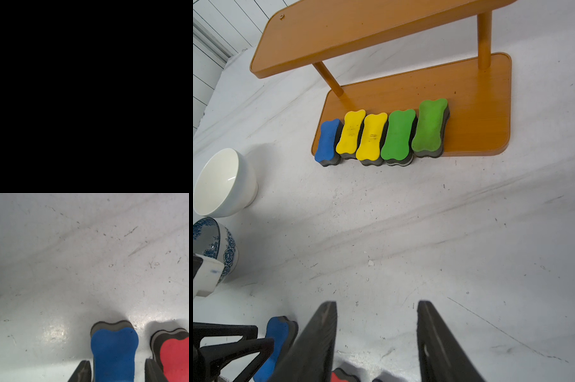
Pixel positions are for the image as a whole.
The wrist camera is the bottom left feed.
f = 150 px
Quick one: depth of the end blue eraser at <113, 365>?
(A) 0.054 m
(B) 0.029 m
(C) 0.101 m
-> C
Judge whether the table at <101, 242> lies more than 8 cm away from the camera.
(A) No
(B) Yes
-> B
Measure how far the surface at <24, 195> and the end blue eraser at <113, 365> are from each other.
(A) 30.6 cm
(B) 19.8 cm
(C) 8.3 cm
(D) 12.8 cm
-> D
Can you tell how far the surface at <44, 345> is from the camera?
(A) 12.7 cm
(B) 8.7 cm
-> A
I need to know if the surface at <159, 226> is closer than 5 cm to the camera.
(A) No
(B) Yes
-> A
